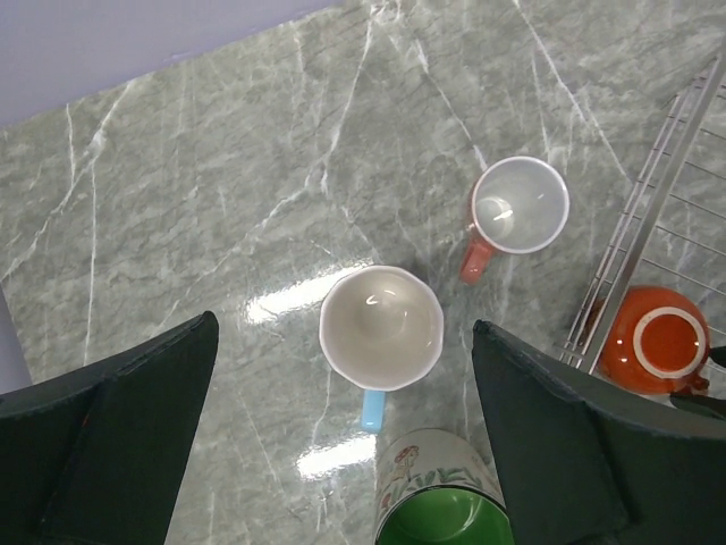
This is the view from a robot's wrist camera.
Coming at the light blue cup from the same side as the orange-red mug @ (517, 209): is that the right or left in the camera image?
right

Always grabbing the rightmost remaining item in view, which of the orange-red mug or the light blue cup gets picked second?
the light blue cup

